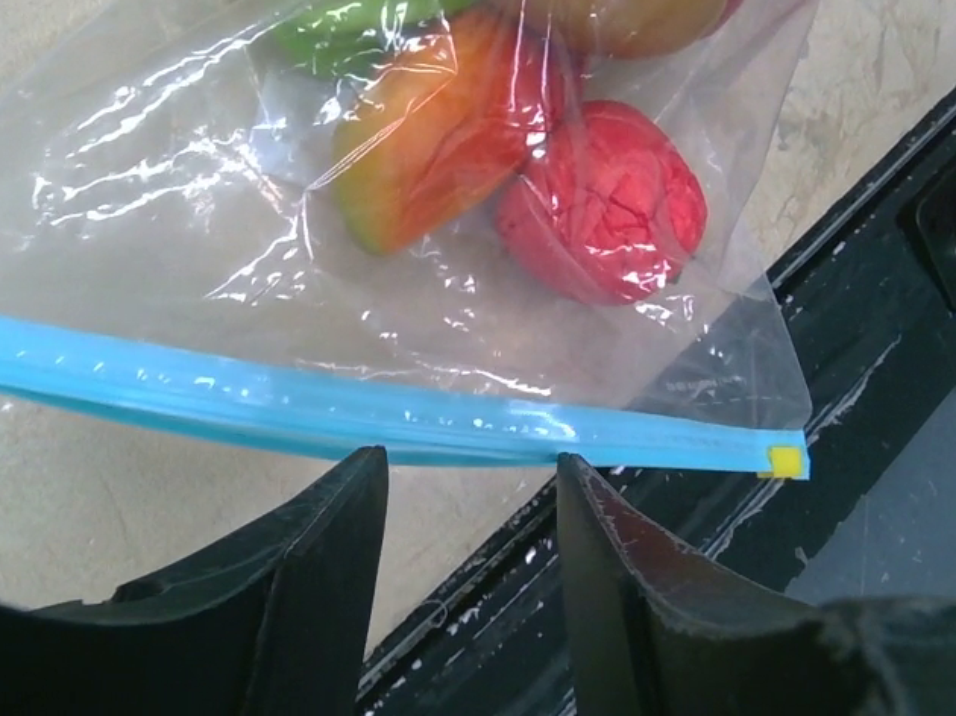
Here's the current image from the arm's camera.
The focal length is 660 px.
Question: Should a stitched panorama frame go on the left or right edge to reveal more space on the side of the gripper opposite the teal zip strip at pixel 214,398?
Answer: right

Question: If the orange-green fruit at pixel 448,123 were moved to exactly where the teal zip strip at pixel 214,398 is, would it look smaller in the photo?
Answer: no

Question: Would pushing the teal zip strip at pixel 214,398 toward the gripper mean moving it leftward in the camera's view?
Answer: no

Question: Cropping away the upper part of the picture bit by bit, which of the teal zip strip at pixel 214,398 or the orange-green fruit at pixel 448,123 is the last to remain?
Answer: the teal zip strip

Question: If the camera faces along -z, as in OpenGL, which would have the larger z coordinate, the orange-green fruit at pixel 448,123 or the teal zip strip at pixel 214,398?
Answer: the teal zip strip

